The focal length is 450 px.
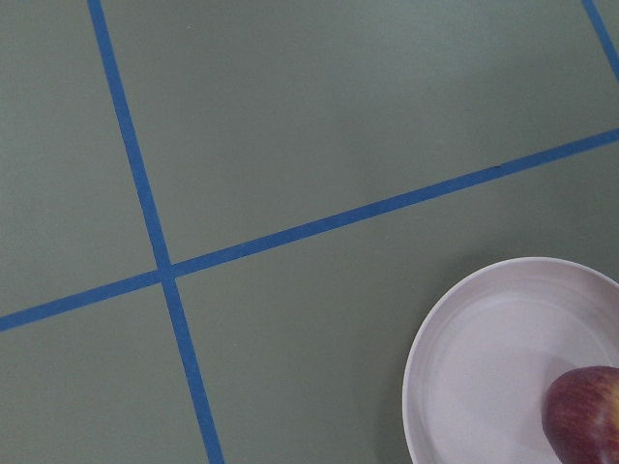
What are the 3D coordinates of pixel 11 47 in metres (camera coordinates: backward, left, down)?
(-0.356, 0.239, -0.149)

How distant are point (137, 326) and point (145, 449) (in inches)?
3.33

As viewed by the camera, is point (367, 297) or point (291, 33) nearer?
point (367, 297)

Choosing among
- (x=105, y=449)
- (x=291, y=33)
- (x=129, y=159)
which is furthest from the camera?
(x=291, y=33)

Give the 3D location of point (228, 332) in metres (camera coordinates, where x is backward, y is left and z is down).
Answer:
(-0.328, 0.059, 0.072)

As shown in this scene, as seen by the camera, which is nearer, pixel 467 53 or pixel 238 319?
pixel 238 319

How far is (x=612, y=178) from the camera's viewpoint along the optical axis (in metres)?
0.363

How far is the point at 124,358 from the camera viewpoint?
0.321 m

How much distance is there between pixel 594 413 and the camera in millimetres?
293

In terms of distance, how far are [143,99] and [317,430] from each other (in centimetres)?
28.4

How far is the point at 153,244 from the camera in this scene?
33.6cm

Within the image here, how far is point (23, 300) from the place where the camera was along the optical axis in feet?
1.065

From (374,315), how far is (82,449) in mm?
226

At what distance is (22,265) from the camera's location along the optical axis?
32.9 cm

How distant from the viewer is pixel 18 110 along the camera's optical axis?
348mm

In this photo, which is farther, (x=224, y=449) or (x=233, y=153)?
(x=233, y=153)

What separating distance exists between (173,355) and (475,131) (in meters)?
0.291

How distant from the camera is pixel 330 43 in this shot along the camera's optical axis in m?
0.371

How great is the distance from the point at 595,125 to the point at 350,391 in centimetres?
29.4

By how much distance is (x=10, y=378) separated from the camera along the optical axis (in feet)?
1.034

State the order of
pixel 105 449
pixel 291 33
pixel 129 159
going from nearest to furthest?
pixel 105 449, pixel 129 159, pixel 291 33

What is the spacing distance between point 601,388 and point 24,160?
17.38 inches

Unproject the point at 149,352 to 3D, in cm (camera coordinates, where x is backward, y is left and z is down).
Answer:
(-32.3, 11.5, 8.5)
